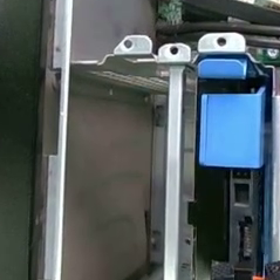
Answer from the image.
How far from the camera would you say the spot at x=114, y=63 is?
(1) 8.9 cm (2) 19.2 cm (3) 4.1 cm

(2)

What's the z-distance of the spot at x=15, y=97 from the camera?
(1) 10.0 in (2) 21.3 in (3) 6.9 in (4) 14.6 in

(3)

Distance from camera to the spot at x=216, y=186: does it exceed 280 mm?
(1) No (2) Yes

(1)

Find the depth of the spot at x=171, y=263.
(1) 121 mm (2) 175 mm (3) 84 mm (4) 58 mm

(2)

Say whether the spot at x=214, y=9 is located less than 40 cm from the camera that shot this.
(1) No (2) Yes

(2)

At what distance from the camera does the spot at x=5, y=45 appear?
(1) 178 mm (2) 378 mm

(1)

